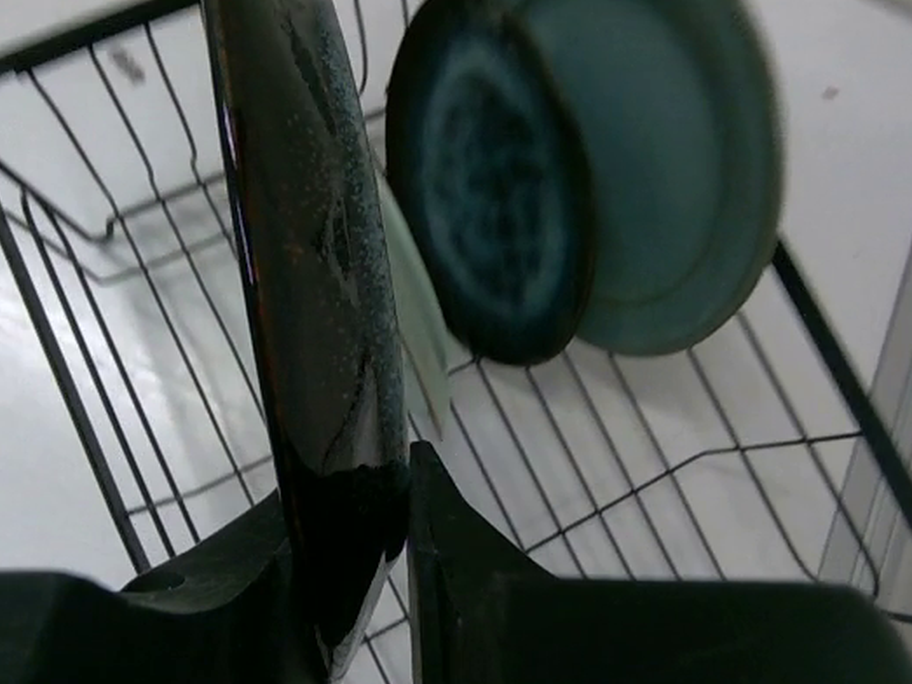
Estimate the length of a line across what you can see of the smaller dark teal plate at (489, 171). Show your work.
Actual size ≈ 18.9 cm
Edge pixels: (420, 7), (561, 347)
Size in pixels = √((561 − 420)² + (347 − 7)²) = 368 px
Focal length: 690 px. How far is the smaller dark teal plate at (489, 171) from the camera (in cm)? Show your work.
Distance = focal length × actual size ÷ size in pixels = 690 × 18.9 ÷ 368 = 35.4 cm
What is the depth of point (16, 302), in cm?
41.1
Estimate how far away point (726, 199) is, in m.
0.287
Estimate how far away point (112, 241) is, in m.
0.423
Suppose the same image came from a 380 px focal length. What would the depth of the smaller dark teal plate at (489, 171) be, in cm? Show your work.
Distance = focal length × actual size ÷ size in pixels = 380 × 18.9 ÷ 368 = 19.5 cm
